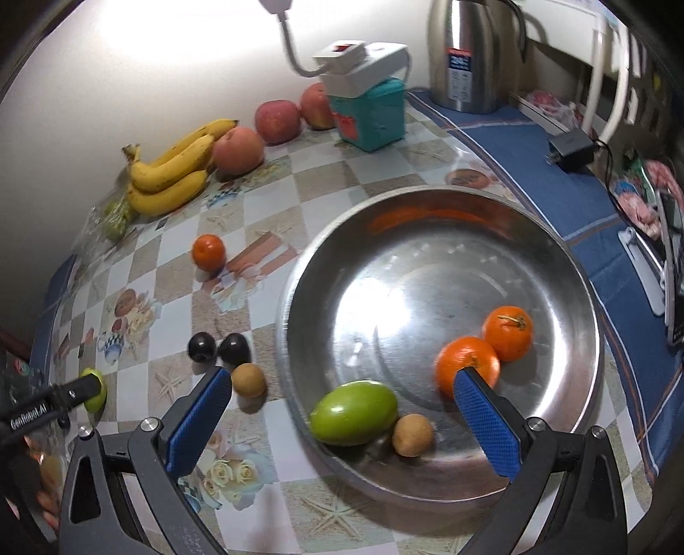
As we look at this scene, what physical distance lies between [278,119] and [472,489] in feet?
1.480

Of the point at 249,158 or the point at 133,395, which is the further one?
the point at 249,158

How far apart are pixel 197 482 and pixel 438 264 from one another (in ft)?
0.897

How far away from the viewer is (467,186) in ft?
0.780

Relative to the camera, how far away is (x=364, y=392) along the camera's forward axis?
13.6 cm

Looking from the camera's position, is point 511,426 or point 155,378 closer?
point 511,426

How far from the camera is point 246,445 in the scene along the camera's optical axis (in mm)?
163

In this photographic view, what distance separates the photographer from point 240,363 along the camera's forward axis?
18.5 cm

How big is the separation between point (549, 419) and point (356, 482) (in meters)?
0.133

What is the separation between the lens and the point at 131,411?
189mm

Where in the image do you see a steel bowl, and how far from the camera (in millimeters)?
(427, 205), 208 millimeters

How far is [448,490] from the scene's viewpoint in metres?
0.107

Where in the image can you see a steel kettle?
(470, 51)

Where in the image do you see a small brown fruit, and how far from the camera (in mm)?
(412, 435), 130 mm

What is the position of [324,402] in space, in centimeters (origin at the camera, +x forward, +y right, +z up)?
(13.1, -0.9, -5.8)

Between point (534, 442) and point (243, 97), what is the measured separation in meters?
0.523

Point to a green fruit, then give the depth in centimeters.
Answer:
(354, 412), 12.7 centimeters

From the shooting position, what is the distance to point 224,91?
1.030ft

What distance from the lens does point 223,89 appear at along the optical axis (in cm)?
31.0

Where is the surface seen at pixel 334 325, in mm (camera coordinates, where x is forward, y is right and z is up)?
(193, -4, -24)

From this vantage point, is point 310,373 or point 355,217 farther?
point 355,217

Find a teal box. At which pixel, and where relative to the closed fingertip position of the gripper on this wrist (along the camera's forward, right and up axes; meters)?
[372,113], offset (0.115, 0.034, 0.240)
